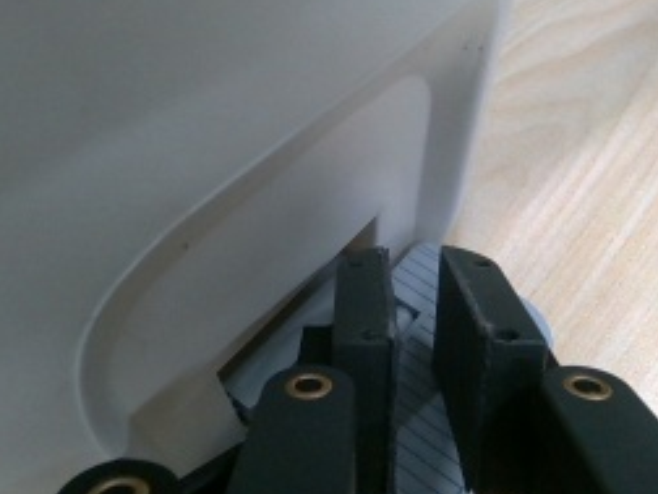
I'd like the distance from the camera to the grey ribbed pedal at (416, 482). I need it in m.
0.087 m
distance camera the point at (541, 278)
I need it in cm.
13.3 cm
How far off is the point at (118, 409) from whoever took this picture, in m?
0.070 m
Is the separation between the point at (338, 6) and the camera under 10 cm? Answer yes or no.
yes
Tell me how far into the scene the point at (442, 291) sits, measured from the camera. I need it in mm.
93 mm
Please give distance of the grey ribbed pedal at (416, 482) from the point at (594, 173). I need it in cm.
10.5 cm
